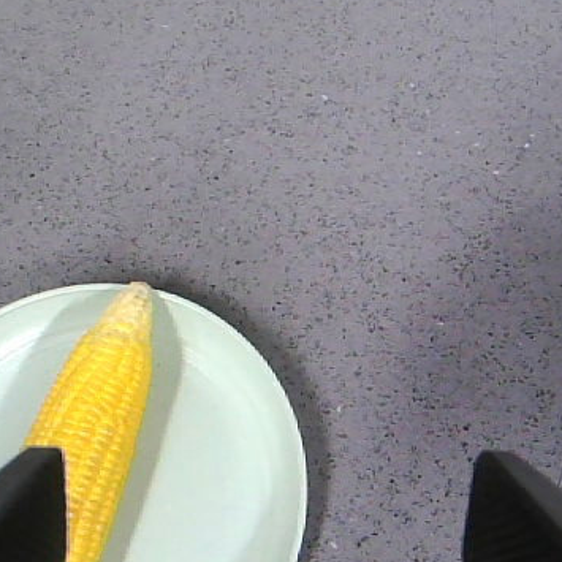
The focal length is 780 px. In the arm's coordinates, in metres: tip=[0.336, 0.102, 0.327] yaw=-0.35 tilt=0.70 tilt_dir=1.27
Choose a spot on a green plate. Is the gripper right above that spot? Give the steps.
Green plate: at (227, 480)
Where the gripper would land: (281, 553)
Error right in the image: about -0.026 m
Error up in the image: about 0.033 m
Image right, in the arm's axes = (cos(yaw), sin(yaw)) = (cos(-0.35), sin(-0.35)) = (0.939, -0.343)
Image up, in the arm's axes = (-sin(yaw), cos(yaw)) = (0.343, 0.939)
Move = error right * image right + error up * image up = -0.026 * (0.939, -0.343) + 0.033 * (0.343, 0.939) = (-0.013, 0.040) m
New position = tip + move = (0.336, 0.102) + (-0.013, 0.040) = (0.323, 0.142) m
Distance to move = sqrt((-0.013)^2 + 0.040^2) = 0.042 m
Lined up (within 0.02 m)? 0.042 >= 0.02, so no
